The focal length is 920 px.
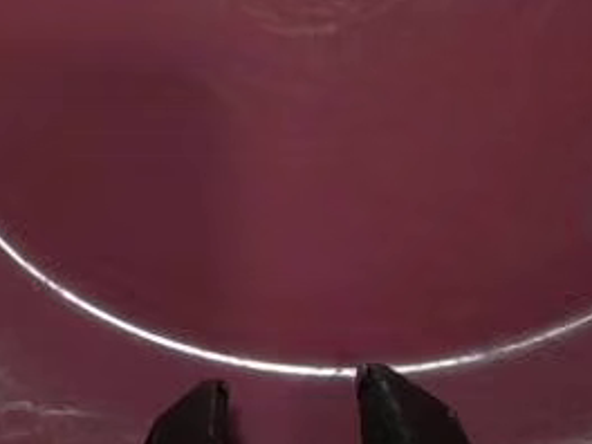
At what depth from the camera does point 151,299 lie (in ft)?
0.402

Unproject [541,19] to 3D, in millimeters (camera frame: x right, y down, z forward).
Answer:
(31, -25, 120)

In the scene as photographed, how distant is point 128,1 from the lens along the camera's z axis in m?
0.129

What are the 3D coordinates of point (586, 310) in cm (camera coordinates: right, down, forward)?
(3.5, 1.1, 11.3)

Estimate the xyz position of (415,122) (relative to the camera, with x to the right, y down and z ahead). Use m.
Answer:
(0.015, -0.012, 0.118)

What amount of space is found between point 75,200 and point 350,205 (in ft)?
0.127

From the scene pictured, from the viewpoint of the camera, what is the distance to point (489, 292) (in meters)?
0.115

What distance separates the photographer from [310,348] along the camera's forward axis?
0.118m

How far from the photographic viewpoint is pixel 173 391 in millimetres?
118

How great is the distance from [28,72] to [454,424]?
0.078 m

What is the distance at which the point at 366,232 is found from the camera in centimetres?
11.8

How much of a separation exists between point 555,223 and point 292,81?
1.48 inches

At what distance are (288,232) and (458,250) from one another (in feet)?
0.070

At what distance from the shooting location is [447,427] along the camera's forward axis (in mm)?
93

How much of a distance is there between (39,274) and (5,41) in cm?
3.5

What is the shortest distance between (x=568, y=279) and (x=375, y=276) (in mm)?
23

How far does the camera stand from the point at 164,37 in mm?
127

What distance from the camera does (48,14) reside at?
0.434ft
